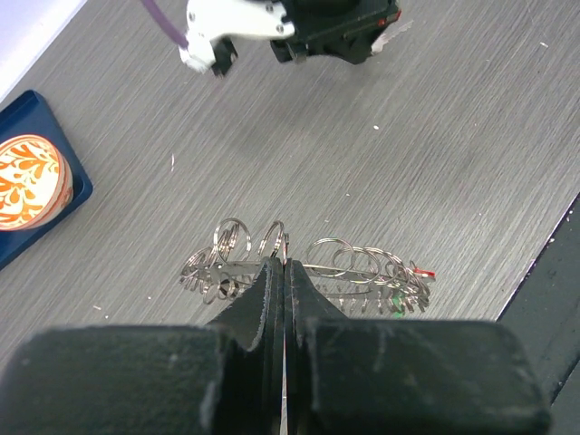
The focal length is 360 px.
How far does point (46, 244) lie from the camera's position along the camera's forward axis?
43.5cm

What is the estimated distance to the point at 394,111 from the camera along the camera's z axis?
37.3 cm

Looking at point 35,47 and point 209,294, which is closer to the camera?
point 209,294

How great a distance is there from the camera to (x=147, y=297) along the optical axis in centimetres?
38.4

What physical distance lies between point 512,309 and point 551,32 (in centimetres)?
28.2

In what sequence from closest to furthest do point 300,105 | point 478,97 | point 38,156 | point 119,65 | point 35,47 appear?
point 478,97 < point 300,105 < point 38,156 < point 119,65 < point 35,47

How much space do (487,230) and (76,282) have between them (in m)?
0.442

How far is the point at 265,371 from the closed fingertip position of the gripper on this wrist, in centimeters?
9.6

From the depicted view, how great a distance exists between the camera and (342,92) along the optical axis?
0.394 metres

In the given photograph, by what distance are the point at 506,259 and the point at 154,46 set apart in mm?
493

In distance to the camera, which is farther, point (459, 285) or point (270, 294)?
point (459, 285)

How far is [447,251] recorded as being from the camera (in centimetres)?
32.5

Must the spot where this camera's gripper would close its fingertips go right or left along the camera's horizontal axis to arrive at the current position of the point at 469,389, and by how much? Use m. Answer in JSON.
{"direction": "right", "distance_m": 0.019}

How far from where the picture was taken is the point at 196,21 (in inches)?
9.85

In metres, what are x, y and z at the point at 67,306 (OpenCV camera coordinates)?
(-0.257, 0.100, 0.405)

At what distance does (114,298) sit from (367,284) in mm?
276

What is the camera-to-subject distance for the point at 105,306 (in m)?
0.393

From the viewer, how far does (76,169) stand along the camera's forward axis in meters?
0.443

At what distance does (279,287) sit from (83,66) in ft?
1.793

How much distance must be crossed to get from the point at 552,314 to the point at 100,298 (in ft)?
1.459

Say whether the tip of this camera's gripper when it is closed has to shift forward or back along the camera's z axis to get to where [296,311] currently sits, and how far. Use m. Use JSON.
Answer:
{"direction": "back", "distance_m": 0.063}

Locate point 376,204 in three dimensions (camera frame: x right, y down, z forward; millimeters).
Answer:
(85, -15, 352)

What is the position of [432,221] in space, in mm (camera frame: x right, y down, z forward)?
(134, 2, 335)

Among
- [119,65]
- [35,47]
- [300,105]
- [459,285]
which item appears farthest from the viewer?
[35,47]

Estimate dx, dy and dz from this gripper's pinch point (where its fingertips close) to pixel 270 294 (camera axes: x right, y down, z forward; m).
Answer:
(-0.002, 0.003, -0.049)

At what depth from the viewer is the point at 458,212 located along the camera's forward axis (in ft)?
1.088

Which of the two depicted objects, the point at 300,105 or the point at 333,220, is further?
the point at 300,105
